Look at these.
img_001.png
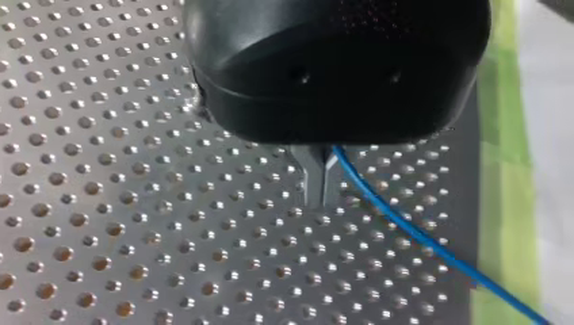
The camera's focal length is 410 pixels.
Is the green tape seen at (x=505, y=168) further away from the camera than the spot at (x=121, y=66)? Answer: Yes
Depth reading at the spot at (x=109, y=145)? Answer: Approximately 10.0 in.
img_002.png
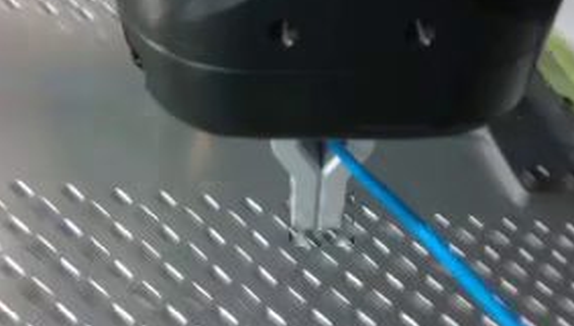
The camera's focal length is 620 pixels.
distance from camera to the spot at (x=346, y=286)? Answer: About 10.6 in.
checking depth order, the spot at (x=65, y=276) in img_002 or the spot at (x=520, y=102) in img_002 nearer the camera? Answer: That would be the spot at (x=65, y=276) in img_002.
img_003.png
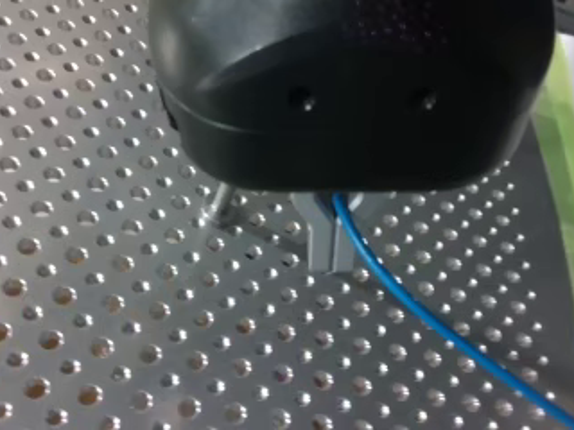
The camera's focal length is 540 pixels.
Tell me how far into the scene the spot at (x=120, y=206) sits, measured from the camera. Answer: 10.5 in, roughly.
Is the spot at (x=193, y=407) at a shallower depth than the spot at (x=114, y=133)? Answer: Yes
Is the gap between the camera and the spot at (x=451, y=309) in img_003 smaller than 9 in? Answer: No
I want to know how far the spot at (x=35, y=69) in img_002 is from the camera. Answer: 12.4 in.
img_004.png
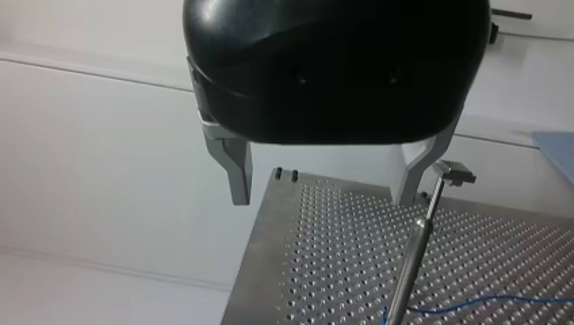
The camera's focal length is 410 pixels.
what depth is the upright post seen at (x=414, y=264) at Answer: Somewhere near 10.9 in.
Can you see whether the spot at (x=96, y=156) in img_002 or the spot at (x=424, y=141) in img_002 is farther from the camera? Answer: The spot at (x=424, y=141) in img_002 is more distant.
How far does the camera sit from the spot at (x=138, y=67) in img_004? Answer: It's 51.7 in away.
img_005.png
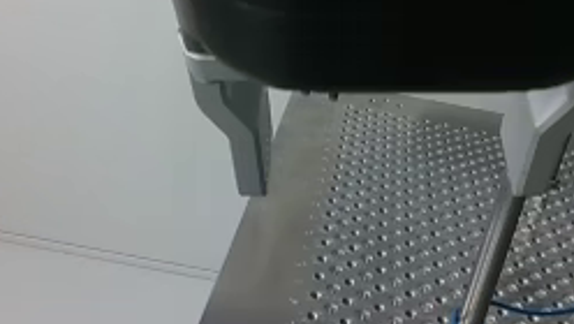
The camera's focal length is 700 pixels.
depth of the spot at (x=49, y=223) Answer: Maybe 59.8 in.
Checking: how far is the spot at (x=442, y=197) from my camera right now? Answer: Roughly 22.5 in from the viewpoint.
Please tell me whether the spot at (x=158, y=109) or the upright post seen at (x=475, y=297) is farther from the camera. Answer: The more distant is the spot at (x=158, y=109).
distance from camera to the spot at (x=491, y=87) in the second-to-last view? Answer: Maybe 52.6 in.
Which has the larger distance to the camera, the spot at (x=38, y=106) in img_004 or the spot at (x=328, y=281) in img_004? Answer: The more distant is the spot at (x=38, y=106) in img_004.
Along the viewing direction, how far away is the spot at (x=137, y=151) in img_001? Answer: Looks like 10.1 in.
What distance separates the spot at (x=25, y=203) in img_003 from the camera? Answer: The camera is 9.9 in from the spot at (x=25, y=203) in img_003.
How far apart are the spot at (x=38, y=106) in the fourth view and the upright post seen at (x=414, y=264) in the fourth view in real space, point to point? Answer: Best guess: 52.1 in.
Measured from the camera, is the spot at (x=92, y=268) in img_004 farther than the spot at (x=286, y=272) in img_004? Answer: Yes
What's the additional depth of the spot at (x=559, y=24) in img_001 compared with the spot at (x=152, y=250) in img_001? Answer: Around 8.4 in deeper.
